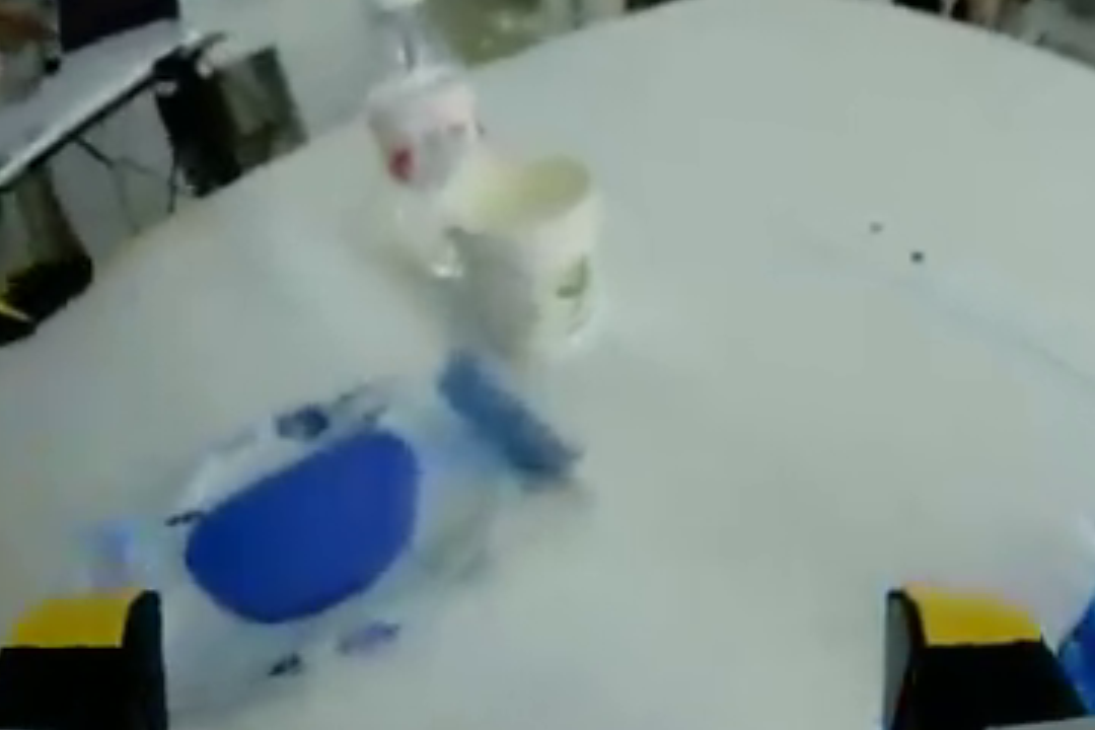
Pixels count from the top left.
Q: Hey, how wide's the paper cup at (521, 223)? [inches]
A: 2.3 in
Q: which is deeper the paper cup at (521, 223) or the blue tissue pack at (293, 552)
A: the paper cup
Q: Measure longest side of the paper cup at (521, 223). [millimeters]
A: 89 mm
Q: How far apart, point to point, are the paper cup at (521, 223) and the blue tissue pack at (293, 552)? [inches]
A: 6.5 in
